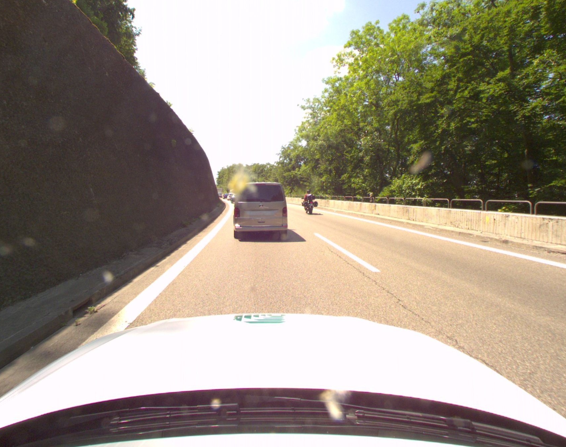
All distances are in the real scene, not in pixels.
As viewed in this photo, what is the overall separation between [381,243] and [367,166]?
28683 millimetres

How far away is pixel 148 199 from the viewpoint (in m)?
9.97

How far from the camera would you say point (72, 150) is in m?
6.09

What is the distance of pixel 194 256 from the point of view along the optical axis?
26.5ft

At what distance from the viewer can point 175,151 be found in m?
16.2

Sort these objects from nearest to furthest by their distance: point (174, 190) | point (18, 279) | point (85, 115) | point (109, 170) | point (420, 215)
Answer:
point (18, 279), point (85, 115), point (109, 170), point (174, 190), point (420, 215)

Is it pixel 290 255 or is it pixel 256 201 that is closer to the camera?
pixel 290 255

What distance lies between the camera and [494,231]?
11533 mm

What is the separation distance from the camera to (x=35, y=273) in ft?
14.4

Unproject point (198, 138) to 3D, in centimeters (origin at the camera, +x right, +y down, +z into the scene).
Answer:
(-852, -835, 3070)

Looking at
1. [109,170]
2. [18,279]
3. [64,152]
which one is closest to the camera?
[18,279]

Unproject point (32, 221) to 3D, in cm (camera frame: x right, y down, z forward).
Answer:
(-379, -2, 457)

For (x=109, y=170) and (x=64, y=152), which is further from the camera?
(x=109, y=170)

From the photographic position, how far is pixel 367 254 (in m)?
8.42

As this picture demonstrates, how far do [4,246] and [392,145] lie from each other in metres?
38.6

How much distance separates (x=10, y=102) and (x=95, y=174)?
241 cm

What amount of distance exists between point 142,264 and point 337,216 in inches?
647

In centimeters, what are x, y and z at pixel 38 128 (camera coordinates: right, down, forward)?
(-432, -164, 520)

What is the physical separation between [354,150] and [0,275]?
121 ft

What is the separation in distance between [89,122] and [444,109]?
17.4 meters

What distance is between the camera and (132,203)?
334 inches

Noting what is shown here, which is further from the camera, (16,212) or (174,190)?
(174,190)

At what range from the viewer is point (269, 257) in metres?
7.83
